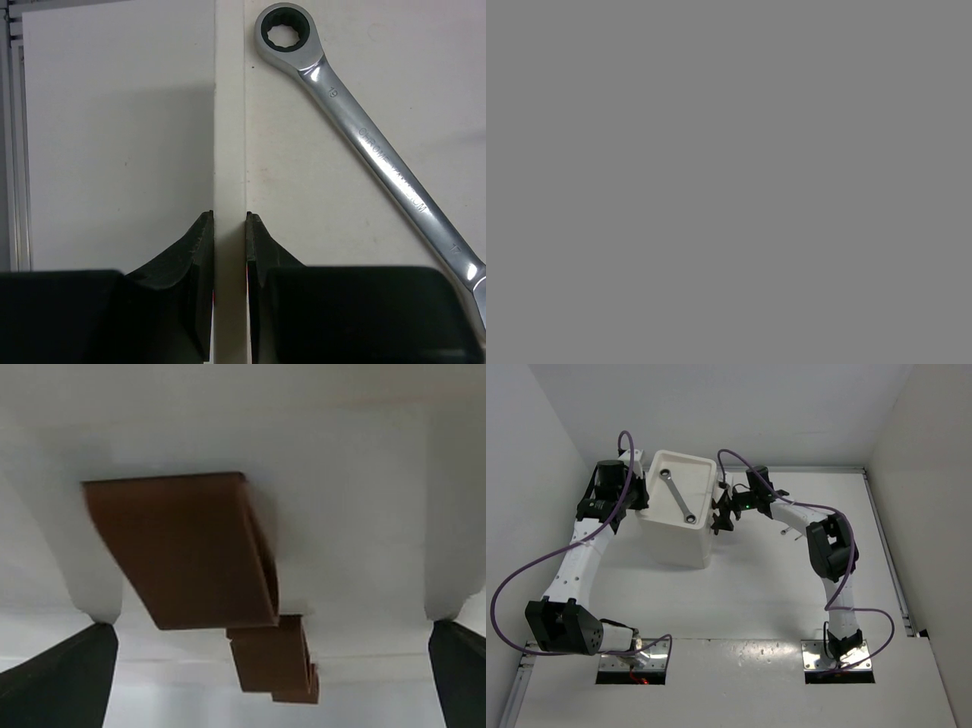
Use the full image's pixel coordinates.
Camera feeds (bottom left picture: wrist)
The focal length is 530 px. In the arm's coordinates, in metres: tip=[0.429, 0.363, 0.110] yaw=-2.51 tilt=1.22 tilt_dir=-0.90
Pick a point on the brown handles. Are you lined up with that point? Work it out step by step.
Brown handles: pixel (186, 551)
Going straight down, the gripper lands at: (272, 639)
Offset right in the picture ≈ -0.006 m
Offset up in the picture ≈ -0.001 m
Picture right, in the arm's axes = (cos(yaw), sin(yaw)) = (cos(-2.51), sin(-2.51)) = (-0.807, -0.590)
Picture up, in the arm's axes = (-sin(yaw), cos(yaw)) = (0.590, -0.807)
Move = offset right × picture right + offset up × picture up = -0.006 × (-0.807, -0.590) + (-0.001) × (0.590, -0.807) = (0.004, 0.004) m
New position = tip + move = (0.429, 0.363) + (0.004, 0.004) = (0.433, 0.367) m
Distance to move = √(0.004² + 0.004²) = 0.006 m
Lined up (within 0.02 m)? 0.006 < 0.02, so yes
